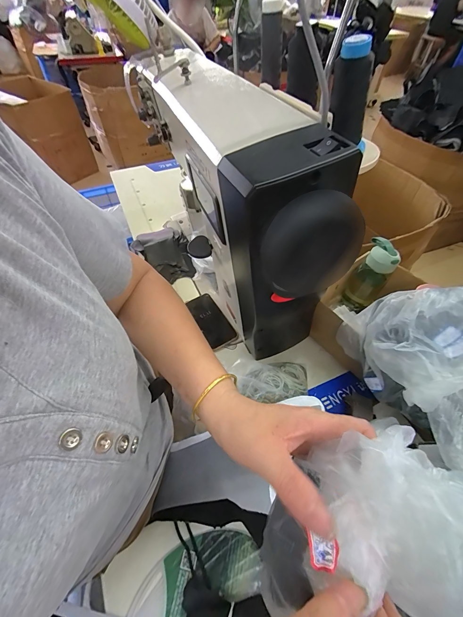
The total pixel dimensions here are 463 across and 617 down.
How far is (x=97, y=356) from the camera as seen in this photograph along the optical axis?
188 mm

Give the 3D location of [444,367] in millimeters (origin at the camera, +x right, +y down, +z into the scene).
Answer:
(304, 84, 396)

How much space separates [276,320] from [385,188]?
124.6cm

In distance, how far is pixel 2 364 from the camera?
150 millimetres

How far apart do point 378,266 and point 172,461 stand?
1.767 feet

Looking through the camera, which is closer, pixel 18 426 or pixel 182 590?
pixel 18 426

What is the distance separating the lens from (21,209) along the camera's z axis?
0.580 ft

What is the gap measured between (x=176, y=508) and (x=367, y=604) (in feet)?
1.023

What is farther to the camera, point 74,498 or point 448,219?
point 448,219

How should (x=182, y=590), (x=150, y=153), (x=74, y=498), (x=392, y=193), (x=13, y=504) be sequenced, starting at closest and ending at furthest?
(x=13, y=504) → (x=74, y=498) → (x=182, y=590) → (x=392, y=193) → (x=150, y=153)

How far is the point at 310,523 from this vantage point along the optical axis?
6.27 inches

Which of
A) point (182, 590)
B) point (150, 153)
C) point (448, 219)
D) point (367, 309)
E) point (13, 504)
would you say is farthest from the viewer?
point (150, 153)

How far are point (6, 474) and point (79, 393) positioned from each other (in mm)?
49

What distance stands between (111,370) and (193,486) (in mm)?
305

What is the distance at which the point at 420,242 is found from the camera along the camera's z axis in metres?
1.130

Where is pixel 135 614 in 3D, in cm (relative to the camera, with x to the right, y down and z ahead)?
(-12.2, 38.9, 35.2)

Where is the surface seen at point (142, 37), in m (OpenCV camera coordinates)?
(-0.164, -0.499, 0.510)

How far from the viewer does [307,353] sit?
62.2cm

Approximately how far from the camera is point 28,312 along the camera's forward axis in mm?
165

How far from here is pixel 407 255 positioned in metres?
1.196

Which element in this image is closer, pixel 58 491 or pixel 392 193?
pixel 58 491

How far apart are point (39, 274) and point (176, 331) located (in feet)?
0.492

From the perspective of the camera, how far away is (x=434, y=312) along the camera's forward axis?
43.9 cm
